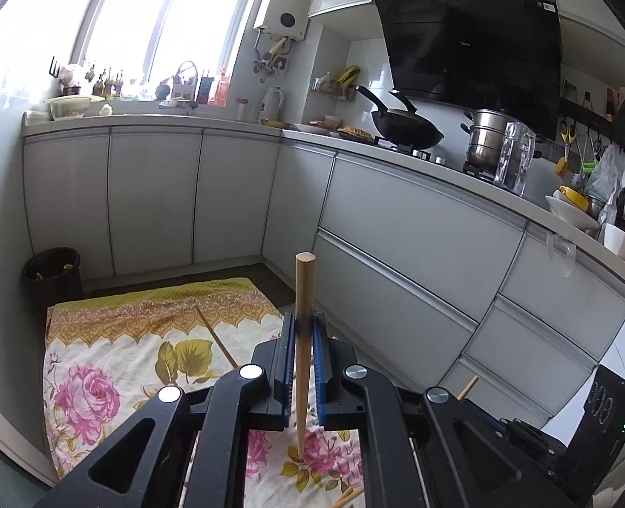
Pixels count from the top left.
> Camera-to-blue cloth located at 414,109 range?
I don't see a blue cloth.
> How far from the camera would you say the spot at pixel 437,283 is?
approximately 29.0 in
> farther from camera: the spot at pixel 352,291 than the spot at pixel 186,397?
yes
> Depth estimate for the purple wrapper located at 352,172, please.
I can't answer that: there isn't a purple wrapper in the photo.
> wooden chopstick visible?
yes
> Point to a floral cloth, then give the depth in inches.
106,362, 14.5 in
